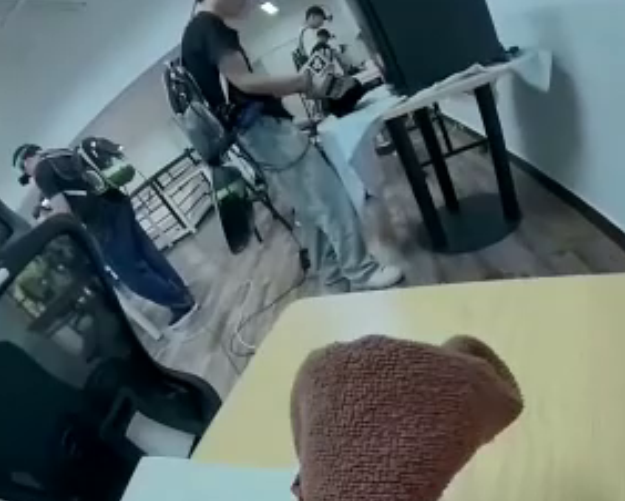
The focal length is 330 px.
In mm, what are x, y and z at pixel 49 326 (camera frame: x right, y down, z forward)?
(-489, 112, 539)

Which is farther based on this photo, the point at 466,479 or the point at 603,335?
the point at 603,335

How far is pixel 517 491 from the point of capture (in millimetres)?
128

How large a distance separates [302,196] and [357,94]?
1.660 feet

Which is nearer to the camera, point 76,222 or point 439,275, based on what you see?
point 76,222

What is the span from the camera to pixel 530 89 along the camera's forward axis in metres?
1.393

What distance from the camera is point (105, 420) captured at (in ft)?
1.738

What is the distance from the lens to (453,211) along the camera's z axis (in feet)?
6.193

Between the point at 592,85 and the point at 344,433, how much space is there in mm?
1421

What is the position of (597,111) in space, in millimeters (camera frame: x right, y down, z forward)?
(966, -557, 953)

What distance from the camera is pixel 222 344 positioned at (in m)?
2.021

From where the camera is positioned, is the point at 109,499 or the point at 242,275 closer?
the point at 109,499

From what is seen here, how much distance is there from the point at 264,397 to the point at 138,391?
493 millimetres

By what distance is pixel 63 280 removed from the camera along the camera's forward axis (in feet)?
1.923

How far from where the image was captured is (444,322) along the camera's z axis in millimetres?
267

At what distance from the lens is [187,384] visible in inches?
32.19

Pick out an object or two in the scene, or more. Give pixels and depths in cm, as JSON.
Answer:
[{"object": "cloth", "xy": [373, 435], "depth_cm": 6.7}]

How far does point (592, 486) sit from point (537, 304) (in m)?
0.148
